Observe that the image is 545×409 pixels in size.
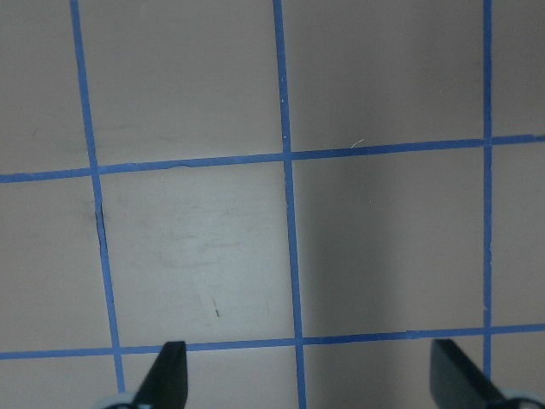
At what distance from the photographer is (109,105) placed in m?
0.49

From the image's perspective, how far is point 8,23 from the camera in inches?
18.78

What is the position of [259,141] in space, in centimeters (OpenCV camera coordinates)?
(-1.5, -7.6, 48.5)

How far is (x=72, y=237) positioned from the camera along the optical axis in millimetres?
509

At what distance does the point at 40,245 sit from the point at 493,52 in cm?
60.2

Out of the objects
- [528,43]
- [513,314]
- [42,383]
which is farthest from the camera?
[42,383]

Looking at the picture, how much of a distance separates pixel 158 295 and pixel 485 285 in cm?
41.4

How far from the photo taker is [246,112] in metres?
0.48

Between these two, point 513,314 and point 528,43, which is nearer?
point 528,43

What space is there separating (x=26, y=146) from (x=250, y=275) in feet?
1.05

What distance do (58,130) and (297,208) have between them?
30.9cm

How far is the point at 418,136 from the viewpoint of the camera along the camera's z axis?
47.8 centimetres

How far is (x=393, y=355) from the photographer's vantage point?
514mm

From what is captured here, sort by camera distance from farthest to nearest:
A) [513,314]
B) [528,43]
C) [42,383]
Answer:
[42,383], [513,314], [528,43]

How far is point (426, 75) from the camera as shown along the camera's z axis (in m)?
0.47

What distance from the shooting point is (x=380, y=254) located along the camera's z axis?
49.8 cm

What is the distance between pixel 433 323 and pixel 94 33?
549 millimetres

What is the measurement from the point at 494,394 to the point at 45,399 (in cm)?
60.5

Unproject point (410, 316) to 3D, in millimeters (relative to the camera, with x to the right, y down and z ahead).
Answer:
(175, 142, 507)

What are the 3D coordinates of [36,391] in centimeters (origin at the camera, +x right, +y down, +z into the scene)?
(-31.9, 25.2, 53.9)

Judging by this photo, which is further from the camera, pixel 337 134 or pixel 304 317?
pixel 304 317

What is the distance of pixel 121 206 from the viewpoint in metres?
0.50
